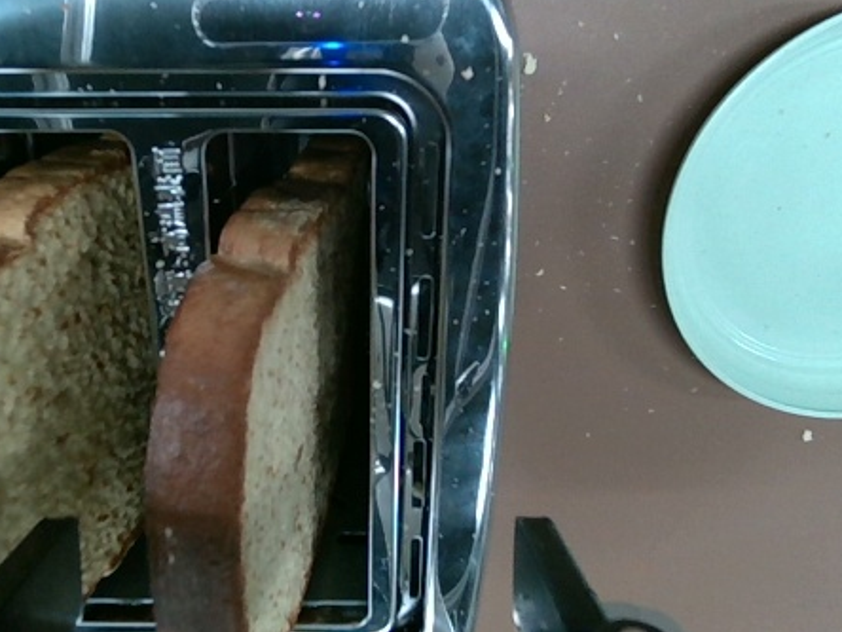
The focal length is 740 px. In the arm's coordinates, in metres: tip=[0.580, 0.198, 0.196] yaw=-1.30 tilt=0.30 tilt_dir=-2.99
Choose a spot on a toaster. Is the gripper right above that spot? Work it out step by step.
Toaster: at (211, 4)
Going straight down, the gripper lands at: (299, 533)
Gap right in the image ≈ -0.015 m
Gap up in the image ≈ 0.112 m
Image right, in the arm's axes = (cos(yaw), sin(yaw)) = (cos(-1.30), sin(-1.30)) = (0.267, -0.964)
Image up, in the arm's axes = (-sin(yaw), cos(yaw)) = (0.964, 0.267)
Move = gap right * image right + gap up * image up = -0.015 * (0.267, -0.964) + 0.112 * (0.964, 0.267) = (0.104, 0.044) m
New position = tip + move = (0.580, 0.198) + (0.104, 0.044) = (0.684, 0.242) m
Distance to move = sqrt(0.104^2 + 0.044^2) = 0.113 m
Lined up (within 0.02 m)? 0.113 >= 0.02, so no
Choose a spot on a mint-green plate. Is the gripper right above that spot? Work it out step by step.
Mint-green plate: at (805, 226)
Going straight down, the gripper lands at: (299, 533)
Gap right in the image ≈ 0.220 m
Gap up in the image ≈ -0.001 m
Image right, in the arm's axes = (cos(yaw), sin(yaw)) = (cos(-1.30), sin(-1.30)) = (0.267, -0.964)
Image up, in the arm's axes = (-sin(yaw), cos(yaw)) = (0.964, 0.267)
Move = gap right * image right + gap up * image up = 0.220 * (0.267, -0.964) + (-0.001) * (0.964, 0.267) = (0.058, -0.212) m
New position = tip + move = (0.580, 0.198) + (0.058, -0.212) = (0.638, -0.014) m
Distance to move = sqrt(0.058^2 + (-0.212)^2) = 0.220 m
Lined up (within 0.02 m)? 0.220 >= 0.02, so no
